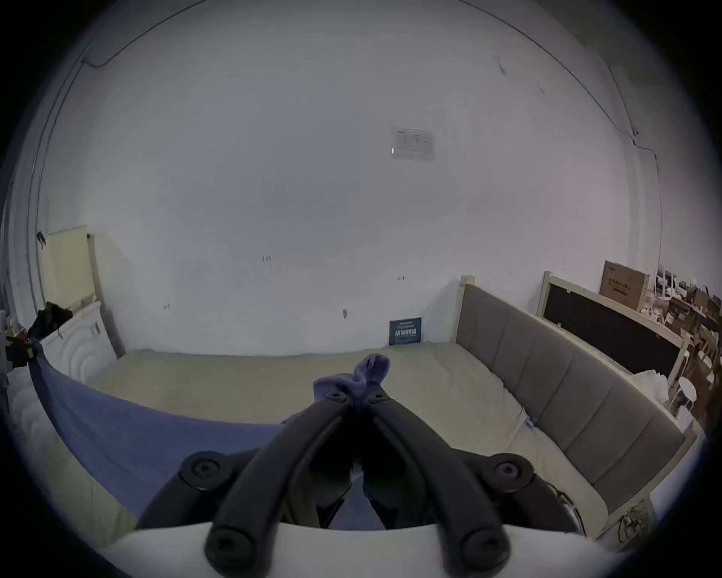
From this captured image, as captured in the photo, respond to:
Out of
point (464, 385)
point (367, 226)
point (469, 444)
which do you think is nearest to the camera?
point (469, 444)

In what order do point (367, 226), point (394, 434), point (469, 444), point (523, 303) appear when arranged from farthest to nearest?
point (523, 303)
point (367, 226)
point (469, 444)
point (394, 434)

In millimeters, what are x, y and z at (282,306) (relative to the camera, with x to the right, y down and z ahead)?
(-365, 78, 945)

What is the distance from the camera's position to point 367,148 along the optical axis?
2.609 feet

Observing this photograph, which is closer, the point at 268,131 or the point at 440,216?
the point at 268,131

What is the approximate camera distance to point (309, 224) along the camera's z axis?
2.826 ft

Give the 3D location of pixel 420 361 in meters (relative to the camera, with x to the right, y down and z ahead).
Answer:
(0.268, 0.322, 0.908)

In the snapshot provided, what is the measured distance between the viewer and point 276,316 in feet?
3.13

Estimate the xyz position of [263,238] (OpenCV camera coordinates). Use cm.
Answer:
(-41.9, -21.9, 84.6)

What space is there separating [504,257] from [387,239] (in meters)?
0.73

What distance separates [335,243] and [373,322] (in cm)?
42.2

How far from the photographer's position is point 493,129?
0.81 metres

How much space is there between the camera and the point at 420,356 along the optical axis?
3.101ft

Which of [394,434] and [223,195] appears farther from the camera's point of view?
[223,195]

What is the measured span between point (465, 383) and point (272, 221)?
1.02m

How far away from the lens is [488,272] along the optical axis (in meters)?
1.07

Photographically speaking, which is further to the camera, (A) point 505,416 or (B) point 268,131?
(B) point 268,131

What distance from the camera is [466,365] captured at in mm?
816

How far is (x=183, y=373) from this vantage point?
0.74 meters

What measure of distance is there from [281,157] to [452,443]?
1205 millimetres

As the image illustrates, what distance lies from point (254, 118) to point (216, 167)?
0.917 ft

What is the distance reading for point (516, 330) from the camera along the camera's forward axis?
24.84 inches

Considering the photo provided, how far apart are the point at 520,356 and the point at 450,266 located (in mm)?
560
